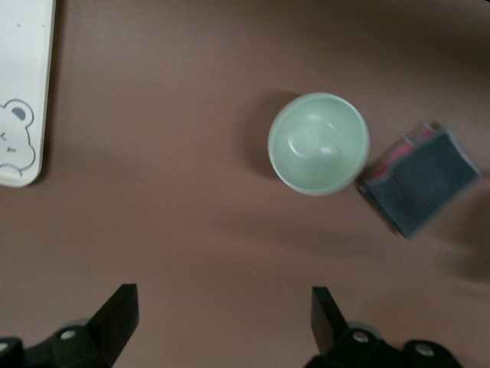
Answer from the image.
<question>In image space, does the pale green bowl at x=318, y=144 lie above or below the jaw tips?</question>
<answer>above</answer>
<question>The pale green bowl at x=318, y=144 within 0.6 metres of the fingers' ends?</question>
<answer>yes</answer>
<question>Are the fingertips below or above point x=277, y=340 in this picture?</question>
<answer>above</answer>
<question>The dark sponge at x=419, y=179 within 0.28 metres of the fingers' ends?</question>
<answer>no</answer>
